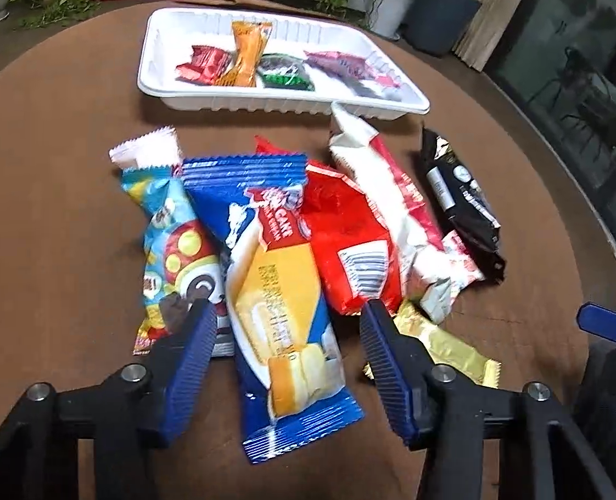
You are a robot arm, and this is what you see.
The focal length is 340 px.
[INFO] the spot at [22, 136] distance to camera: 21.4 cm
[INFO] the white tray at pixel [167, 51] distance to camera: 32.1 cm
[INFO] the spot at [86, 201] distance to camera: 20.7 cm
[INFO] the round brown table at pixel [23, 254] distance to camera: 16.8 cm
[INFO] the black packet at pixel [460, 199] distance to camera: 26.6 cm
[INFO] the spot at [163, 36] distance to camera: 32.3 cm
